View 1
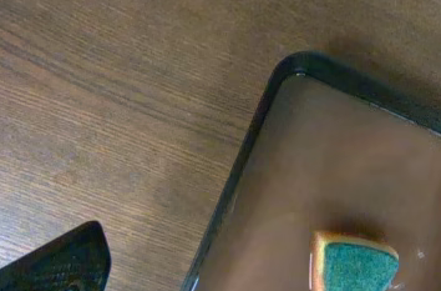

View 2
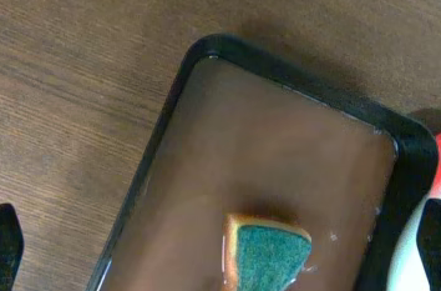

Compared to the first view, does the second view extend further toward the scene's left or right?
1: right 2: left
1: right
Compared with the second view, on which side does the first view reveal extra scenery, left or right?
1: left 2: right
1: left
